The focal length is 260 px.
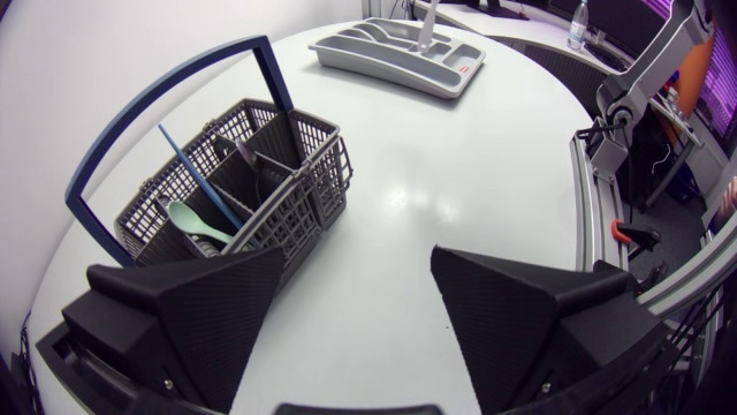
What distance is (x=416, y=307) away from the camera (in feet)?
0.790

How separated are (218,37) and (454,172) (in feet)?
2.357

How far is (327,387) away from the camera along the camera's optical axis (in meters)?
0.193

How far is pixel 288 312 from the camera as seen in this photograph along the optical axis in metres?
0.243

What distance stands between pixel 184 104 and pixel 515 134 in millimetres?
749

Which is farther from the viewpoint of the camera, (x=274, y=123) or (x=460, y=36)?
(x=460, y=36)

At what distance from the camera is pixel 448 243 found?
0.924 ft

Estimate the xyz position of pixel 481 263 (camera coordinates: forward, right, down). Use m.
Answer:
(0.070, 0.038, 0.023)

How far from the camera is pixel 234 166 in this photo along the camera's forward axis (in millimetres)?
234

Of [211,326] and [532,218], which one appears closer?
[211,326]

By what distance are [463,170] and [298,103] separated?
1.063ft

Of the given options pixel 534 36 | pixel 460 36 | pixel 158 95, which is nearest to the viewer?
pixel 158 95

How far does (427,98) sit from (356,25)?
0.352 metres

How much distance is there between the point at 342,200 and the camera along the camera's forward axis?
30.4cm

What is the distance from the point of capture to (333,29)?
77.4cm

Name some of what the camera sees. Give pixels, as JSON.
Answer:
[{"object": "basket", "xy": [248, 173]}]

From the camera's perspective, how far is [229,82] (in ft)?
1.900

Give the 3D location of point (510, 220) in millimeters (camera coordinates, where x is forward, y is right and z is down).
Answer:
(293, 196, 42)
